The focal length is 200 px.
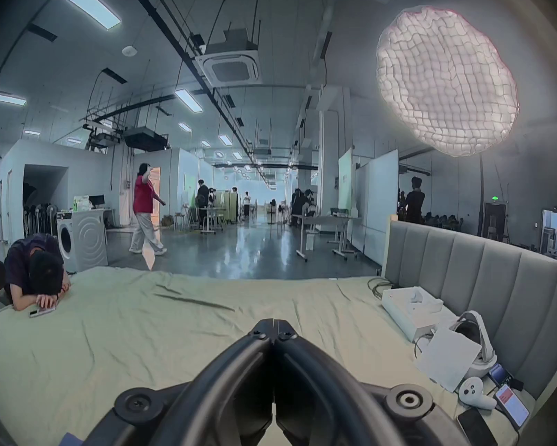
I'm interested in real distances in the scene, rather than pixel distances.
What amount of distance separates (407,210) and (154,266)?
4851 millimetres

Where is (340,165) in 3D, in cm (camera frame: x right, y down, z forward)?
(152.4, -144.6, 462.3)

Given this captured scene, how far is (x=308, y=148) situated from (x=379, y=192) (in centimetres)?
479.2

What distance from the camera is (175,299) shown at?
727 mm

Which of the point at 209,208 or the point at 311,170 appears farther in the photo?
the point at 311,170

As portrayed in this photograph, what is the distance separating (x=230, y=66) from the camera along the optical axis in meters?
2.66

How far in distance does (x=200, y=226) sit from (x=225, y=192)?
155.3cm

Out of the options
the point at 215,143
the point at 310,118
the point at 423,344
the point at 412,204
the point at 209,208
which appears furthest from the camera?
the point at 215,143

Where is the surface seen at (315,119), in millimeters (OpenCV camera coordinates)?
(1369, -3823, 6617)

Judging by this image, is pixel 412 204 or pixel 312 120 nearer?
pixel 412 204

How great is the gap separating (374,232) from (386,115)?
222.85 inches

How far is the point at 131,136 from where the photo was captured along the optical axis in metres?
5.09

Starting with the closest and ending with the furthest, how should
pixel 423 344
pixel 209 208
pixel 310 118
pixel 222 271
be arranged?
pixel 423 344
pixel 222 271
pixel 209 208
pixel 310 118

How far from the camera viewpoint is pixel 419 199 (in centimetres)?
357.6

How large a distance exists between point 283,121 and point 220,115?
2.41 m

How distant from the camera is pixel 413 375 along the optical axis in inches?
13.04

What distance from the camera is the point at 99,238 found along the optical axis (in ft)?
6.50

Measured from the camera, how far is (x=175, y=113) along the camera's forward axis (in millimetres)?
6141

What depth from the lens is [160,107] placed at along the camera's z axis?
5.62 m

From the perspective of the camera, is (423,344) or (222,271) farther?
(222,271)

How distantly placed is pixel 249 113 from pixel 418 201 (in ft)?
21.09

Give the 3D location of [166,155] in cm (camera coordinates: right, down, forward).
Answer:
(-430.6, -271.3, 656.5)

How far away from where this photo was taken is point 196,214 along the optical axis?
6217 millimetres
